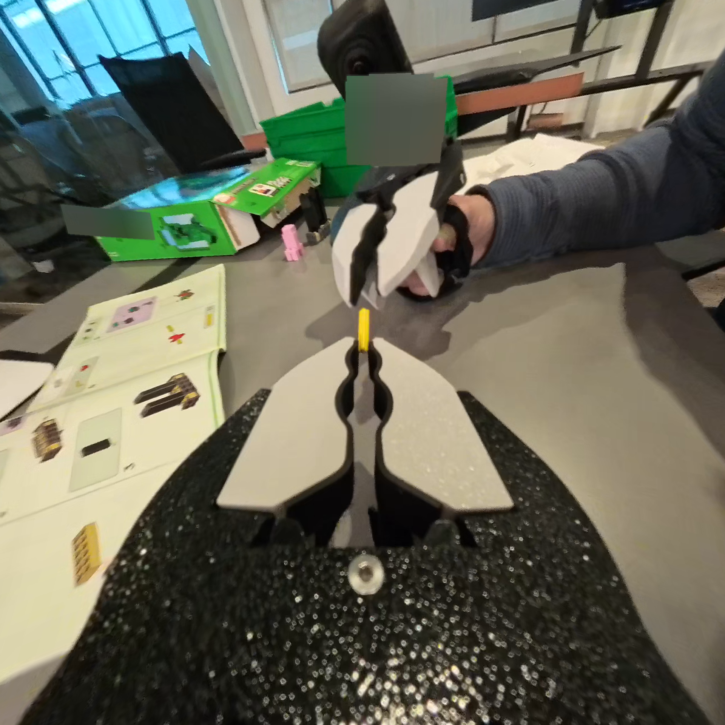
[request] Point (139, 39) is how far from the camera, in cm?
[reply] It's 356.8 centimetres away.
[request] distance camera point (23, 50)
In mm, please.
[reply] I'd say 3637 millimetres.
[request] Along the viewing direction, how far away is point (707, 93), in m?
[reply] 0.211 metres, roughly.
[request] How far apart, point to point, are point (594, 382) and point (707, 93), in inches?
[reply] It's about 8.7 inches.
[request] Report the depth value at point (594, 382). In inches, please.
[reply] It's about 7.6 inches away.
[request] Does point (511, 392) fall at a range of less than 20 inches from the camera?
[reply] yes
